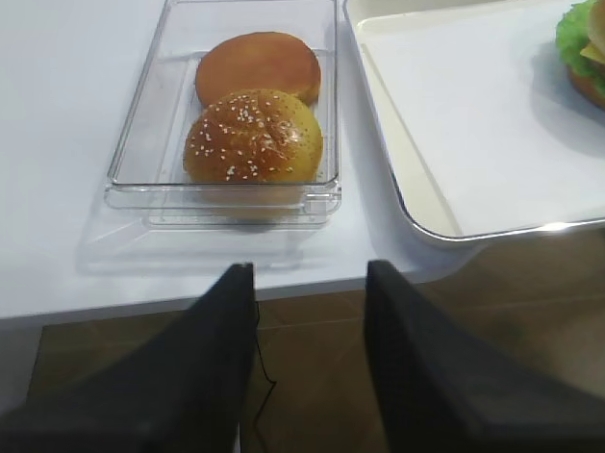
Input: Depth of pixel x=549, y=213 from the viewer in centimeters?
Output: 29.6 cm
Input: Camera distance of pixel x=565, y=271 in centimeters?
Output: 111.8 cm
Input: Depth check: which is nearer the camera, pixel x=411, y=123 or pixel x=176, y=348?
Output: Pixel x=176, y=348
Input: Which of pixel x=109, y=35 and pixel x=391, y=141 is at the front, depth-wise?
Output: Pixel x=391, y=141
Input: Depth of pixel x=280, y=309 from the viewer in centimeters?
Output: 111.6 cm
Input: Report the point-to-point distance between pixel x=411, y=123 and pixel x=391, y=141. In centimeters, please.
Output: 2.3 cm
